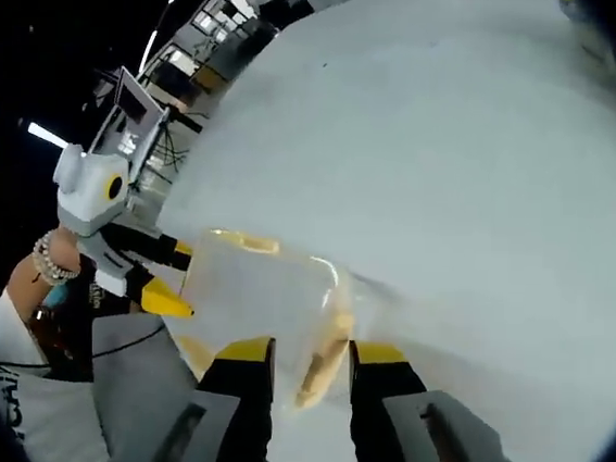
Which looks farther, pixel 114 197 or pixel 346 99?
pixel 346 99

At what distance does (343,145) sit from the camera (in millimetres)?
256

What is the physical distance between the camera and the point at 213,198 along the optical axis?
1.327 ft

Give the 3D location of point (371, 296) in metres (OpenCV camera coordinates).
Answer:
(0.051, 0.053, 0.177)

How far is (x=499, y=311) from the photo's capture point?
0.370 ft

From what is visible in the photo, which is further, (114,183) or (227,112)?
(227,112)

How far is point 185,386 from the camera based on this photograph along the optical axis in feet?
0.936

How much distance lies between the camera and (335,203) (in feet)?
0.763

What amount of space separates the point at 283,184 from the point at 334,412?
26.5cm

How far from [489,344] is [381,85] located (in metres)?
0.316

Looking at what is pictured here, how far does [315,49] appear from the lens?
434mm

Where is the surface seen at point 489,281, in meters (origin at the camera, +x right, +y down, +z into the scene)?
(0.131, 0.035, 0.125)

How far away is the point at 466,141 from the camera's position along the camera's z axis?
0.168 meters

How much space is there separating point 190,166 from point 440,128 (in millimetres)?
624

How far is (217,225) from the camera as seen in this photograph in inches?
14.11

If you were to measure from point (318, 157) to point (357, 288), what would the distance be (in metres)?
0.166

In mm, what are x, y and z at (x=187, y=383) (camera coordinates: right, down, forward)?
(-209, 260, 293)

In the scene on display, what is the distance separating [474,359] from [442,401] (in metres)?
0.106

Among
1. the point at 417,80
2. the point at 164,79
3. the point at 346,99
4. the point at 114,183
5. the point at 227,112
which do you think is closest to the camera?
the point at 114,183

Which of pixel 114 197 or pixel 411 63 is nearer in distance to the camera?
pixel 114 197

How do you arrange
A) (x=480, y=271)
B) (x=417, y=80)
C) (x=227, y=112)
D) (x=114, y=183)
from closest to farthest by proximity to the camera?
(x=480, y=271) < (x=114, y=183) < (x=417, y=80) < (x=227, y=112)

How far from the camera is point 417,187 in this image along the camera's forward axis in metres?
0.186

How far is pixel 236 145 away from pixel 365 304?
40.0 cm
